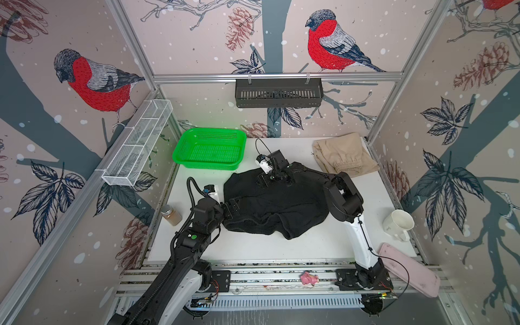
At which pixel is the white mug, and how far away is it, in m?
(396, 224), 0.780 m
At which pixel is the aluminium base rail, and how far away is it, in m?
(304, 285), 0.738 m
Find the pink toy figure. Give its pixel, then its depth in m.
(306, 278), 0.724 m
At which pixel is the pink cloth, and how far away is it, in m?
(420, 280), 0.713 m
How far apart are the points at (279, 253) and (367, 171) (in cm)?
63.6
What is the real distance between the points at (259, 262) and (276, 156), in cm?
44.2
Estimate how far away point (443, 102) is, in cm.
73.0
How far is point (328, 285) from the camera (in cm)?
73.6
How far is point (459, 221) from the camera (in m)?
0.680
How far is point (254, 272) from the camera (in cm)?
77.5
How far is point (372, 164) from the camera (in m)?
1.082
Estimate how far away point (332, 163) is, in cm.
108.3
